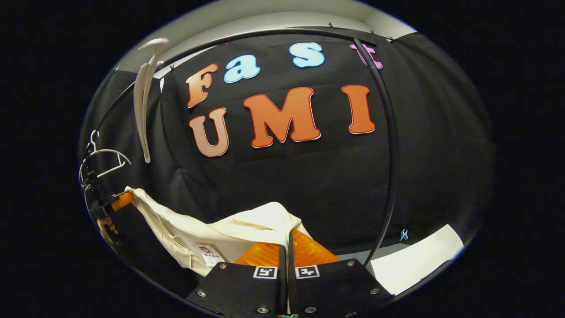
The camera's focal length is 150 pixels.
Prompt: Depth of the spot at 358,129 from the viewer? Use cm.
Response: About 68.2 centimetres.

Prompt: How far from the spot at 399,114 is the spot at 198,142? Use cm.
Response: About 139.2 centimetres.

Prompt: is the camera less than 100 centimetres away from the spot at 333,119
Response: Yes.

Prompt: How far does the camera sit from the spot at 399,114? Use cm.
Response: About 63.3 centimetres.

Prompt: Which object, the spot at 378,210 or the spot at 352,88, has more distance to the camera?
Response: The spot at 378,210.

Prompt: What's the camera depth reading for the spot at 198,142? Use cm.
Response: About 87.0 centimetres.

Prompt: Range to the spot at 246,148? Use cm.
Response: About 81.0 centimetres.

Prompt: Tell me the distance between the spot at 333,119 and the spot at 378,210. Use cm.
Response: About 78.5 centimetres.

